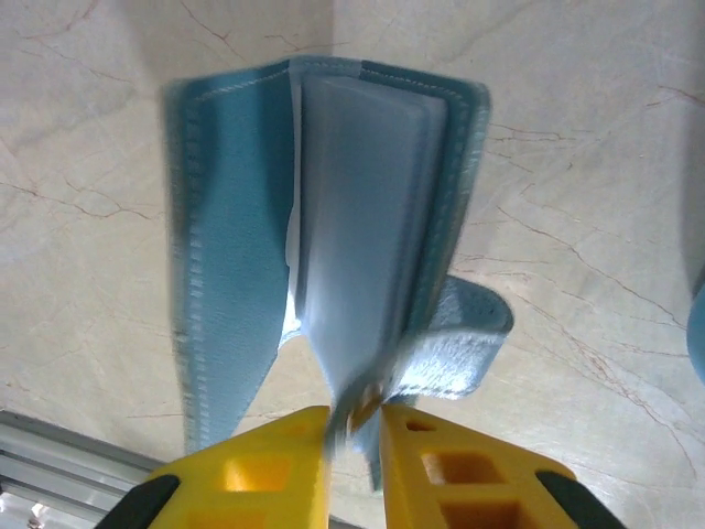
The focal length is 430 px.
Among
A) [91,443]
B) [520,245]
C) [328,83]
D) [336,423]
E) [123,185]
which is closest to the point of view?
[336,423]

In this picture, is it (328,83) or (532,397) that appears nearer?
(328,83)

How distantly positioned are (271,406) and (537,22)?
183 mm

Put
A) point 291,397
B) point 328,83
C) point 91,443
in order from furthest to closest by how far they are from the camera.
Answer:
point 91,443
point 291,397
point 328,83

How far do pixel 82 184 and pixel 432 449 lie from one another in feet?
0.552

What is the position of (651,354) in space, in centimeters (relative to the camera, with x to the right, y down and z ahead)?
(10.8, 3.1, 15.2)

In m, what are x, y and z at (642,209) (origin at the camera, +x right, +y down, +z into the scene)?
(0.090, -0.017, 0.131)

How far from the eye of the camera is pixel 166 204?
167 millimetres

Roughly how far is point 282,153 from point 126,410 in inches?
7.54

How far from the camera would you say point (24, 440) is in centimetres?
27.3

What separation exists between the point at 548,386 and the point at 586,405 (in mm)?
17

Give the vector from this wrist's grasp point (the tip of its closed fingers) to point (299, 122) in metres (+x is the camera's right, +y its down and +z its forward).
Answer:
(-0.014, -0.073, 0.022)

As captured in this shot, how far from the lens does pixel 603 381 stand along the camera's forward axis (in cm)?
16.2

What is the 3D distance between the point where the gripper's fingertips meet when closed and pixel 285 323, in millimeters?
65

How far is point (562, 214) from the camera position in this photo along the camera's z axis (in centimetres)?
13.7

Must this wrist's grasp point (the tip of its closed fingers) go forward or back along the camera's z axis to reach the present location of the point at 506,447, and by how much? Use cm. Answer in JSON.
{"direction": "back", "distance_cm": 2.3}

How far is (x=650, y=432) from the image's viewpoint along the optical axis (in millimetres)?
167

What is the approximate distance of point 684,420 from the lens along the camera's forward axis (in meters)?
0.162

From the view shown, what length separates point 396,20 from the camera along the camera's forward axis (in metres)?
0.123

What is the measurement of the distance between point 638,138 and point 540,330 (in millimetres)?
70

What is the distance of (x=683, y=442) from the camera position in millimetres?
166

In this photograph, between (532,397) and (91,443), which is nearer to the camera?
(532,397)

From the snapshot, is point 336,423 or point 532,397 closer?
point 336,423

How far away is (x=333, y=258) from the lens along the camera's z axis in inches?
4.47

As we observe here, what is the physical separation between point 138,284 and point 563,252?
6.70 inches

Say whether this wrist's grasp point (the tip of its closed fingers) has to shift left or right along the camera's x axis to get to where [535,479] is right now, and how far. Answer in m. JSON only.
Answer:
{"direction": "right", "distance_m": 0.025}

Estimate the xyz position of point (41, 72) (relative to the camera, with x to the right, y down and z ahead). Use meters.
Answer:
(-0.109, -0.069, 0.153)
